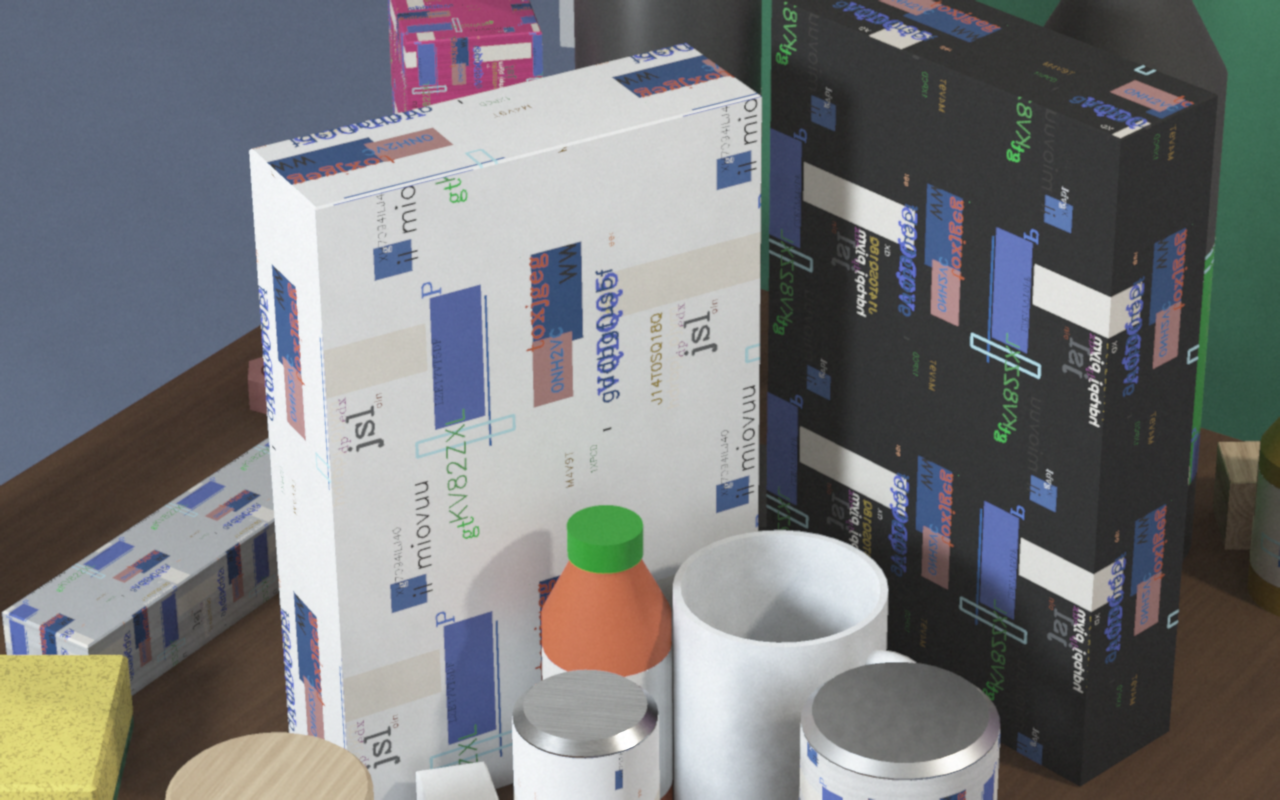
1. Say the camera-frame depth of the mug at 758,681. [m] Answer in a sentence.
It's about 1.42 metres away.
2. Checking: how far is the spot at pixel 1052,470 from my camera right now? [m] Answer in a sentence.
It's 1.45 metres away.
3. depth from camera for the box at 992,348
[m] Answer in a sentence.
It's 1.45 metres away.
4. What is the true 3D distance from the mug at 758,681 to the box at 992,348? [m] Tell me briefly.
About 0.16 metres, straight-line.
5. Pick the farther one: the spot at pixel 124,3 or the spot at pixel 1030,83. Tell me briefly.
Probably the spot at pixel 124,3.
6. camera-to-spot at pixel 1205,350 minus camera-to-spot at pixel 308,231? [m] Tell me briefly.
Looks like 0.26 metres.
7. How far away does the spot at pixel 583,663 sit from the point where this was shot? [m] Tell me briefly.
Estimated at 1.44 metres.
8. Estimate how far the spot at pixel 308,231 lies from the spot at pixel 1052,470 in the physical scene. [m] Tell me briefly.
About 0.32 metres apart.
